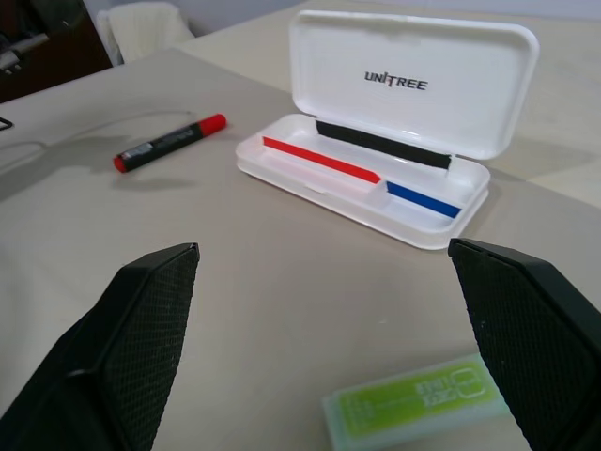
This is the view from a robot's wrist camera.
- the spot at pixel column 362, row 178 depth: 12.3in
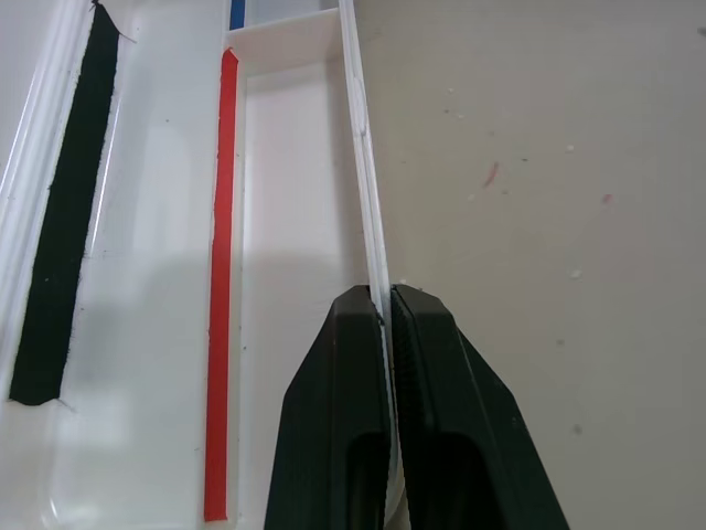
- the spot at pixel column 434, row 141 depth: 5.2in
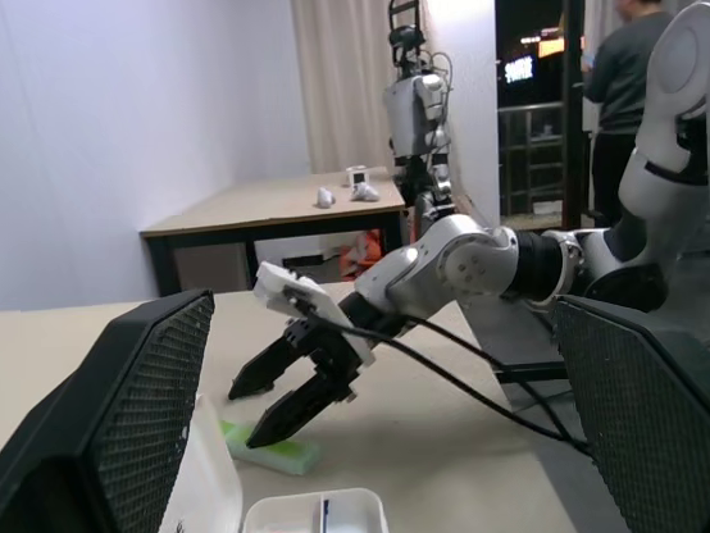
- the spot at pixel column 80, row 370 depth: 2.5in
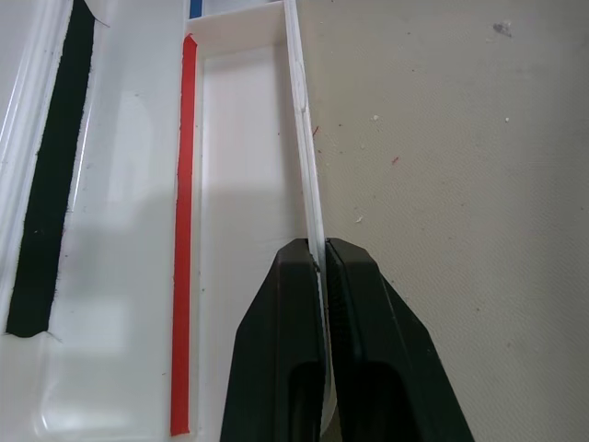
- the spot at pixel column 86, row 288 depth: 4.3in
